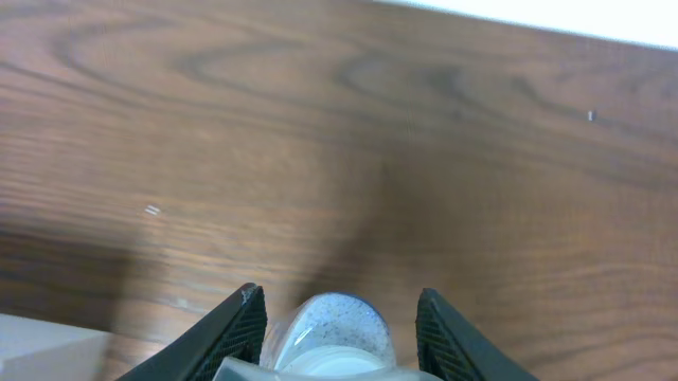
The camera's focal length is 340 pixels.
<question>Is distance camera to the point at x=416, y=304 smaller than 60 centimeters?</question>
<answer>yes</answer>
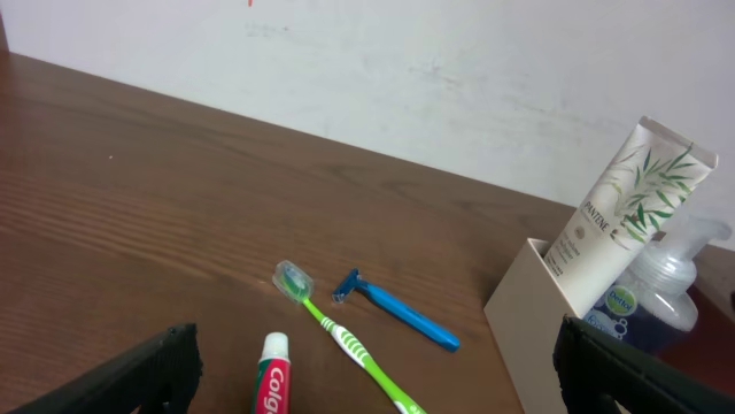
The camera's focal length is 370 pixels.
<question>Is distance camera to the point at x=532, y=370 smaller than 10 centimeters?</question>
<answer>no</answer>
